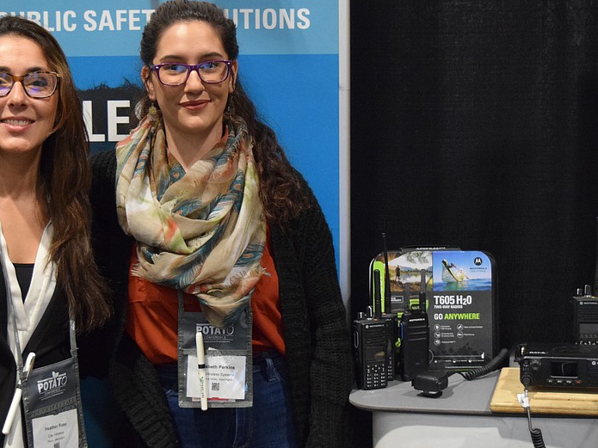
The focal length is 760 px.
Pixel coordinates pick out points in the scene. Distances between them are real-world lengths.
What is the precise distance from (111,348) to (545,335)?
1364mm

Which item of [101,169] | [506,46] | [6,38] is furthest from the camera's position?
[506,46]

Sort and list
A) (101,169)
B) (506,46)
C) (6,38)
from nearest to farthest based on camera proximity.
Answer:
(6,38)
(101,169)
(506,46)

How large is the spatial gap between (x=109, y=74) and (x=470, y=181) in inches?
43.4

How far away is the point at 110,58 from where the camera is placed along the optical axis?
1971 millimetres

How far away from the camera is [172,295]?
63.0 inches

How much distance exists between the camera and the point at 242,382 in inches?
62.5

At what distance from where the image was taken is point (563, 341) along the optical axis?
7.68 feet

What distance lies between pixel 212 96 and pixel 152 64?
143mm

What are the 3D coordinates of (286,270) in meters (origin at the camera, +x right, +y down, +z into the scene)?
(-0.03, 0.10, 1.64)

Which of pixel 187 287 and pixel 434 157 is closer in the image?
pixel 187 287

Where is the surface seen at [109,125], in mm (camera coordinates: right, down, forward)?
(-504, -261, 1982)

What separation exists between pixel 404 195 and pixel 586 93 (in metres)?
0.61

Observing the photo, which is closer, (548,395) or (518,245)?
(548,395)

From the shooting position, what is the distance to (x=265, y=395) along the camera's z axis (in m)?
1.63

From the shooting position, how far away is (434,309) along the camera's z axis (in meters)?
2.01

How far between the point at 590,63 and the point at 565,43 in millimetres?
94

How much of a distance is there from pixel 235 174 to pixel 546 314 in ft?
3.95

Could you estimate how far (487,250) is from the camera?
7.67ft

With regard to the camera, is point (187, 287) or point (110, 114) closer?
point (187, 287)

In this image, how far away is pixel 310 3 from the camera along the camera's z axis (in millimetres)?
1950

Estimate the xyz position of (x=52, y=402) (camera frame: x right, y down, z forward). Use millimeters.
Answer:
(-471, 341, 1416)

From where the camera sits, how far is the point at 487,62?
228 centimetres
